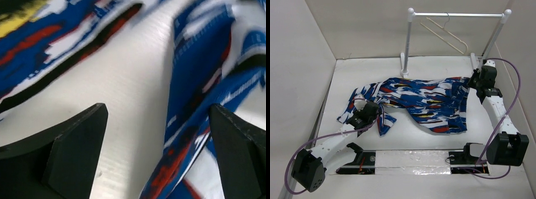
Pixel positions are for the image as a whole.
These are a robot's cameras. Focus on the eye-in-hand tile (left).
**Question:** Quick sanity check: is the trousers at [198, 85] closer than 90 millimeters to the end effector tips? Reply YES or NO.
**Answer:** YES.

